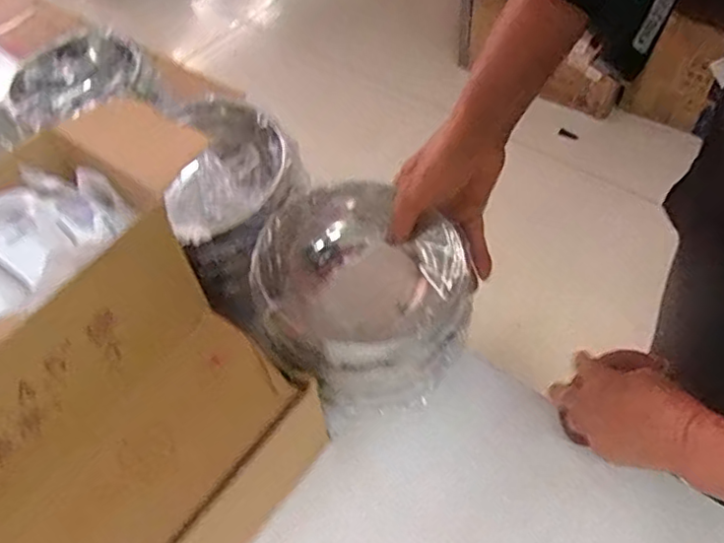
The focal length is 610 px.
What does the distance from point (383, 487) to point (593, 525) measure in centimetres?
17.0

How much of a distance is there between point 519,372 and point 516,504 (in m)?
1.043

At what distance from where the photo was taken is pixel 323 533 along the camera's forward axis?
1.634ft

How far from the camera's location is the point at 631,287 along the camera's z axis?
4.959 feet

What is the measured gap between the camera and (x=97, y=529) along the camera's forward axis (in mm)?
394

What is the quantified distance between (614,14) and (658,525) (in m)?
0.382

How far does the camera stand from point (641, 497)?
489 mm

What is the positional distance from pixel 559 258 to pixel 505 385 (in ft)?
3.489

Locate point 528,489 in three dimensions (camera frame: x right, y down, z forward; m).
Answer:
(0.139, 0.181, 0.504)

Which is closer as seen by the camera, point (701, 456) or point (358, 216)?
point (701, 456)

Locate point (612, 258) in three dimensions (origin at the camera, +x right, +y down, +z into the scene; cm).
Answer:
(62.8, -3.0, 152.8)

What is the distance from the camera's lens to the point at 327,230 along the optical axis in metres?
0.491

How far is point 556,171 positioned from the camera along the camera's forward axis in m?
1.522

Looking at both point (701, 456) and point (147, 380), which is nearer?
point (701, 456)

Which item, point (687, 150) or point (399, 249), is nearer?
point (399, 249)

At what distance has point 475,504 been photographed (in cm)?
50.4

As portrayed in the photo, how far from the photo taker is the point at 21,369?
356 millimetres

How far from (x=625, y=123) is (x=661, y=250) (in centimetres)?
32.3

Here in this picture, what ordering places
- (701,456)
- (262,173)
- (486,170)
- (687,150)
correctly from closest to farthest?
(701,456) < (486,170) < (262,173) < (687,150)

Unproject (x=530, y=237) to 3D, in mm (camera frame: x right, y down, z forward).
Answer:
(428, -82, 1545)

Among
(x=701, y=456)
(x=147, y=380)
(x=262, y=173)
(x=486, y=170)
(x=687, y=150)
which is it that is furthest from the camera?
(x=687, y=150)

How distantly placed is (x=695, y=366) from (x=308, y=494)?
37.7 centimetres

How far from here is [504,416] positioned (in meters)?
0.535
